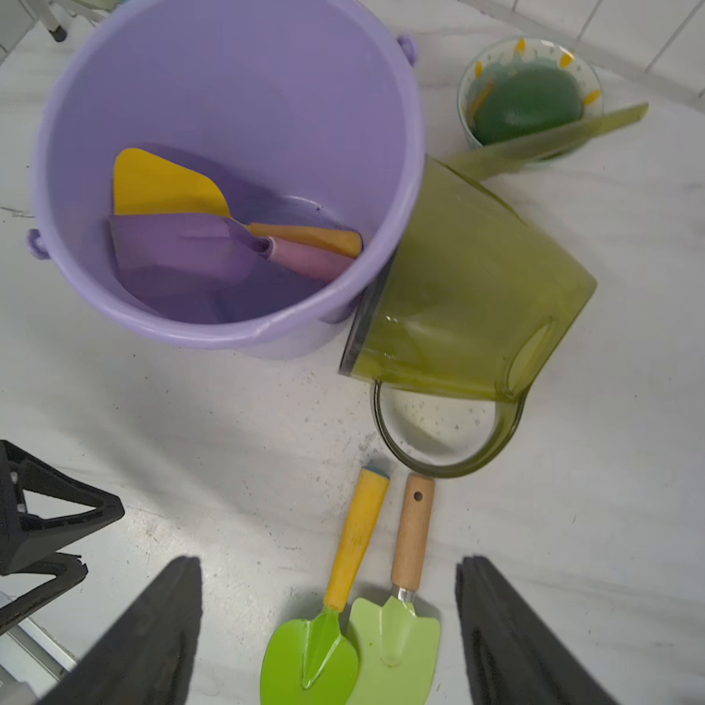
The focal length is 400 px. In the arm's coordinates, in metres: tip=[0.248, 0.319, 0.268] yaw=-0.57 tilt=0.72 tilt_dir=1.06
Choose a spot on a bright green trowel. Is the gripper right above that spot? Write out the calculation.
Bright green trowel: pixel (356, 538)
Going straight down, the gripper lands at: (347, 495)
Gap right in the picture ≈ 0.008 m
Gap up in the picture ≈ -0.028 m
Picture right, in the arm's axes = (cos(yaw), sin(yaw)) = (cos(-0.57), sin(-0.57)) = (0.842, -0.540)
Picture up, in the arm's axes = (-sin(yaw), cos(yaw)) = (0.540, 0.842)
Move = gap right × picture right + gap up × picture up = 0.008 × (0.842, -0.540) + (-0.028) × (0.540, 0.842) = (-0.008, -0.028) m
New position = tip + move = (0.248, 0.319) + (-0.008, -0.028) = (0.240, 0.291) m
Length of the move = √((-0.008)² + (-0.028)²) = 0.029 m
Lined up (within 0.02 m)? 0.029 ≥ 0.02, so no
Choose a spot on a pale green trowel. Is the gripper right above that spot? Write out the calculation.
Pale green trowel: pixel (410, 538)
Going straight down, the gripper lands at: (347, 495)
Gap right in the picture ≈ 0.051 m
Gap up in the picture ≈ -0.028 m
Picture right, in the arm's axes = (cos(yaw), sin(yaw)) = (cos(-0.57), sin(-0.57)) = (0.842, -0.540)
Picture up, in the arm's axes = (-sin(yaw), cos(yaw)) = (0.540, 0.842)
Move = gap right × picture right + gap up × picture up = 0.051 × (0.842, -0.540) + (-0.028) × (0.540, 0.842) = (0.028, -0.051) m
New position = tip + move = (0.248, 0.319) + (0.028, -0.051) = (0.276, 0.268) m
Length of the move = √(0.028² + (-0.051)²) = 0.058 m
Lined up (within 0.02 m)? 0.058 ≥ 0.02, so no
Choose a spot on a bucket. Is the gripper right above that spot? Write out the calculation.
Bucket: pixel (270, 80)
Going straight down, the gripper lands at: (347, 495)
Gap right in the picture ≈ -0.051 m
Gap up in the picture ≈ 0.271 m
Picture right, in the arm's axes = (cos(yaw), sin(yaw)) = (cos(-0.57), sin(-0.57)) = (0.842, -0.540)
Picture up, in the arm's axes = (-sin(yaw), cos(yaw)) = (0.540, 0.842)
Move = gap right × picture right + gap up × picture up = -0.051 × (0.842, -0.540) + 0.271 × (0.540, 0.842) = (0.103, 0.256) m
New position = tip + move = (0.248, 0.319) + (0.103, 0.256) = (0.351, 0.575) m
Length of the move = √(0.103² + 0.256²) = 0.276 m
Lined up (within 0.02 m)? 0.276 ≥ 0.02, so no
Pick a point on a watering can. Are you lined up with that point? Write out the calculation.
Watering can: pixel (472, 292)
Going straight down, the gripper lands at: (347, 495)
Gap right in the picture ≈ 0.087 m
Gap up in the picture ≈ 0.131 m
Picture right, in the arm's axes = (cos(yaw), sin(yaw)) = (cos(-0.57), sin(-0.57)) = (0.842, -0.540)
Picture up, in the arm's axes = (-sin(yaw), cos(yaw)) = (0.540, 0.842)
Move = gap right × picture right + gap up × picture up = 0.087 × (0.842, -0.540) + 0.131 × (0.540, 0.842) = (0.144, 0.063) m
New position = tip + move = (0.248, 0.319) + (0.144, 0.063) = (0.392, 0.382) m
Length of the move = √(0.144² + 0.063²) = 0.157 m
Lined up (within 0.02 m)? 0.157 ≥ 0.02, so no
